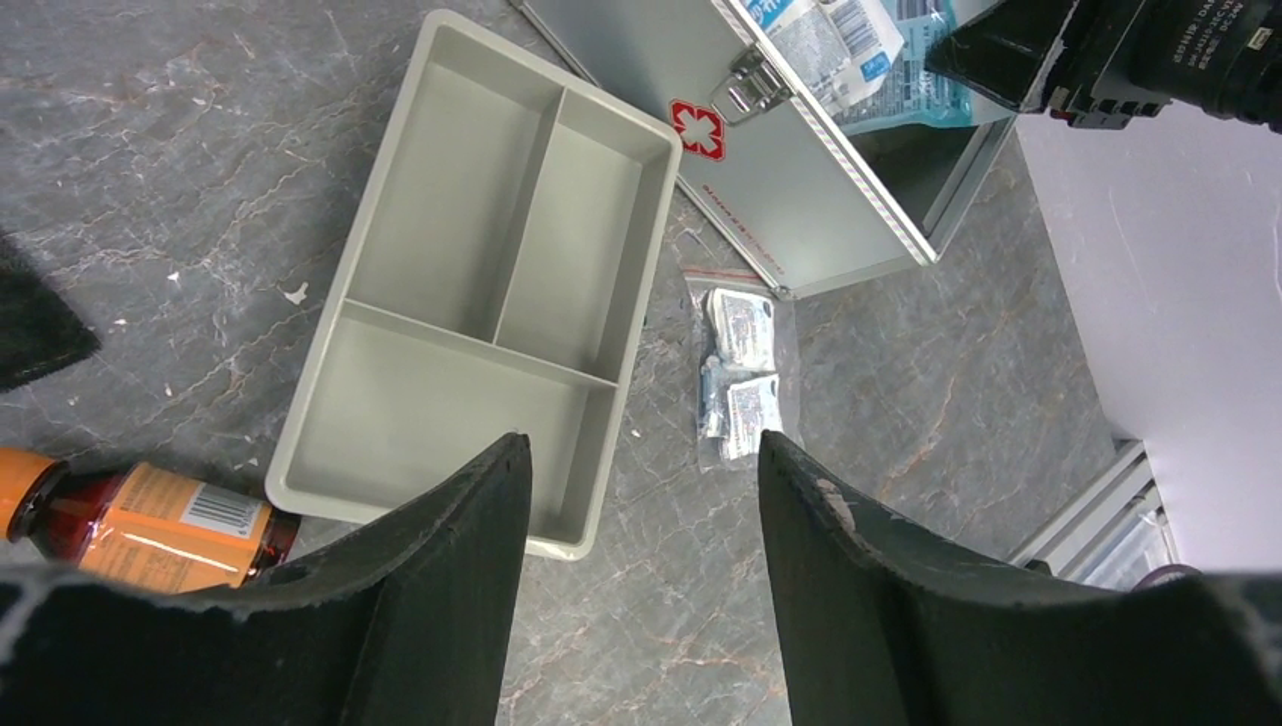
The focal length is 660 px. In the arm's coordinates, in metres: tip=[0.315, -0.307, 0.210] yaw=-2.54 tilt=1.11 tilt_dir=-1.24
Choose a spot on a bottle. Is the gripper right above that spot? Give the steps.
Bottle: pixel (151, 522)
Where the gripper would land: (456, 459)
Error right in the picture ≈ -0.112 m
Error up in the picture ≈ -0.022 m
Picture right, in the arm's axes = (cos(yaw), sin(yaw)) = (cos(-2.54), sin(-2.54)) = (-0.824, -0.566)
Picture up, in the arm's axes = (-sin(yaw), cos(yaw)) = (0.566, -0.824)
Move = error right * picture right + error up * picture up = -0.112 * (-0.824, -0.566) + (-0.022) * (0.566, -0.824) = (0.080, 0.082) m
Goal = tip + move = (0.315, -0.307) + (0.080, 0.082) = (0.395, -0.225) m
Distance to move = sqrt(0.080^2 + 0.082^2) = 0.115 m
Lined up (within 0.02 m)? 0.115 >= 0.02, so no
